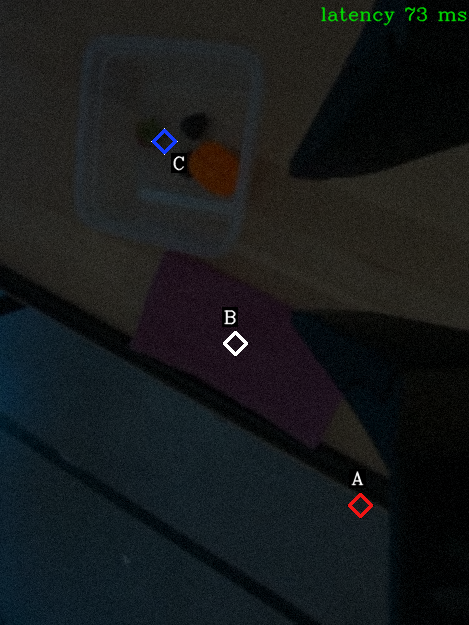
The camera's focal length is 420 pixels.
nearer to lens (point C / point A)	Point C
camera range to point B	44 centimeters
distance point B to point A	128 centimeters
